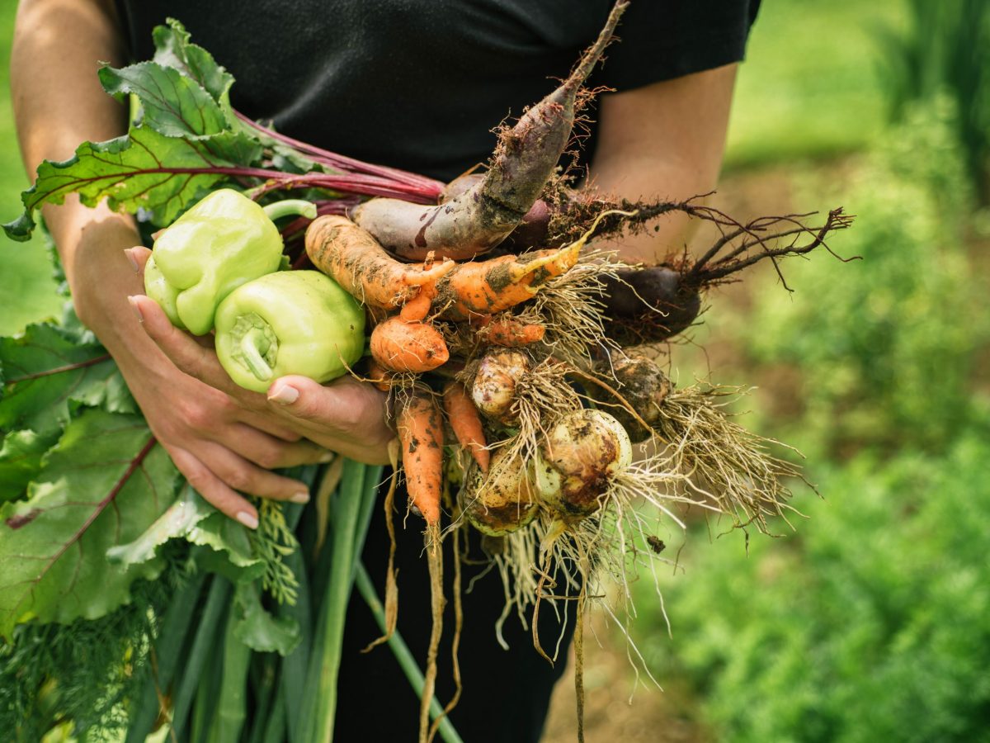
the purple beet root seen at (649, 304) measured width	2 inches
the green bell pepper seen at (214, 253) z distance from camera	28 inches
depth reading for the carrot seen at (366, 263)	29 inches
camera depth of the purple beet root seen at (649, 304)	31 inches
